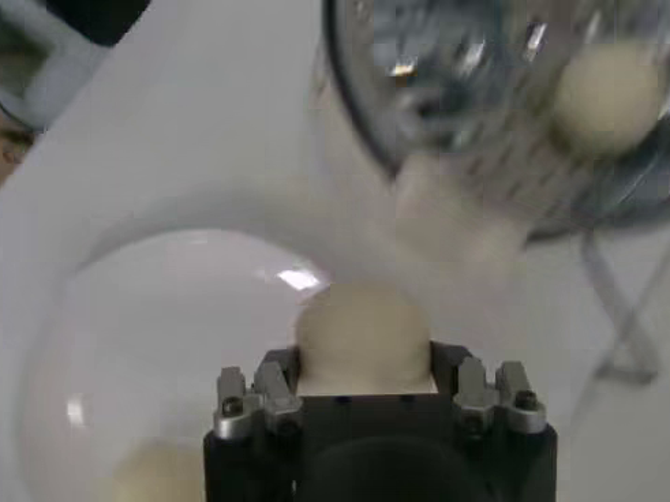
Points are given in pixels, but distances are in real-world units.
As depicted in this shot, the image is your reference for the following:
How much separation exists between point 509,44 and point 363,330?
221mm

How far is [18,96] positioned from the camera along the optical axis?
0.907m

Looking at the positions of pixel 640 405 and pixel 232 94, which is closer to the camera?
pixel 232 94

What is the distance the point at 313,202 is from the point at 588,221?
246 mm

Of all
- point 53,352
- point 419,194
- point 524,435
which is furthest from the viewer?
point 53,352

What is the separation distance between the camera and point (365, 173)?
0.449 meters

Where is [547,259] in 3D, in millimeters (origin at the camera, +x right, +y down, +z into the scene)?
(229, 9, 475)

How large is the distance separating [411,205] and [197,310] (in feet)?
0.808

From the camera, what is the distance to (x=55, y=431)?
0.397 meters

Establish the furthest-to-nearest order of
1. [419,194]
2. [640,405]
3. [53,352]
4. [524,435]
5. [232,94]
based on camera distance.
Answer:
[640,405] → [232,94] → [53,352] → [419,194] → [524,435]

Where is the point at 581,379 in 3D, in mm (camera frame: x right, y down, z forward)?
(269, 140, 476)

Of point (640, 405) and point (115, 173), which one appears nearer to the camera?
point (115, 173)

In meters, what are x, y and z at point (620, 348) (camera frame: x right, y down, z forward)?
(0.317, 0.108, 0.484)

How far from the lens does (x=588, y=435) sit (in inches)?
18.70

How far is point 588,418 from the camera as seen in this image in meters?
0.476

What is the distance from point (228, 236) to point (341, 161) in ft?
0.433

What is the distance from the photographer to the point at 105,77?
417mm

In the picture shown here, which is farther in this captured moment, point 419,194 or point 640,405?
point 640,405

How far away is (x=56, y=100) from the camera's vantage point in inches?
35.78

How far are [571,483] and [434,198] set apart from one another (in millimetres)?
406

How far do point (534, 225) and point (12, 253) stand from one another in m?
0.422

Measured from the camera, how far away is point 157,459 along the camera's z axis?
406 mm

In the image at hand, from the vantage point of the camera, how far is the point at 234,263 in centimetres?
41.4
